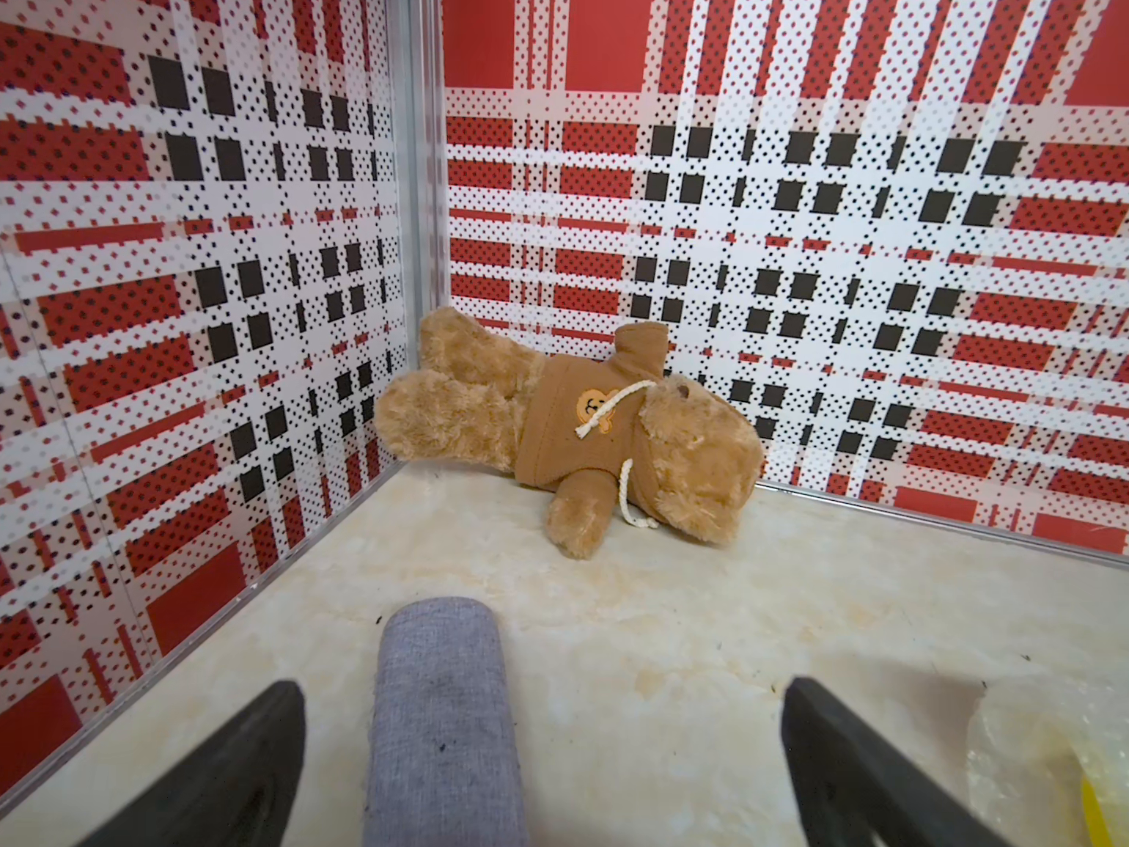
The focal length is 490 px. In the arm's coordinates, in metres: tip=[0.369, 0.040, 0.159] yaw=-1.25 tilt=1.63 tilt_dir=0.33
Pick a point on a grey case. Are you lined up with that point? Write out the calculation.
Grey case: pixel (437, 720)
Where the gripper would land if it went straight down: below the picture
Offset right in the picture ≈ -0.039 m
Offset up in the picture ≈ 0.082 m
Picture right, in the arm's axes = (cos(yaw), sin(yaw)) = (cos(-1.25), sin(-1.25)) = (0.315, -0.949)
Picture up, in the arm's axes = (-sin(yaw), cos(yaw)) = (0.949, 0.315)
Move = offset right × picture right + offset up × picture up = -0.039 × (0.315, -0.949) + 0.082 × (0.949, 0.315) = (0.066, 0.063) m
New position = tip + move = (0.369, 0.040) + (0.066, 0.063) = (0.435, 0.103) m
Length of the move = √(0.066² + 0.063²) = 0.091 m
Lined up (within 0.02 m)? 0.091 ≥ 0.02, so no
